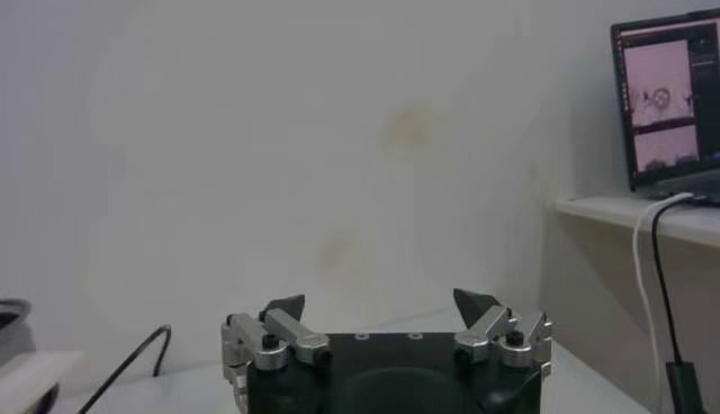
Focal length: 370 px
How far does the spot at (124, 63) sit from the spot at (477, 52)?
A: 26.7 cm
B: 6.7 cm
C: 13.3 cm
D: 53.6 cm
D
Please tell me the depth of the spot at (124, 63) as seen from the camera.
A: 52.4 cm
B: 37.0 cm
C: 74.3 cm
A
Looking at this photo, what's the depth of the spot at (199, 57)?
A: 53.8 cm
B: 108.8 cm
A
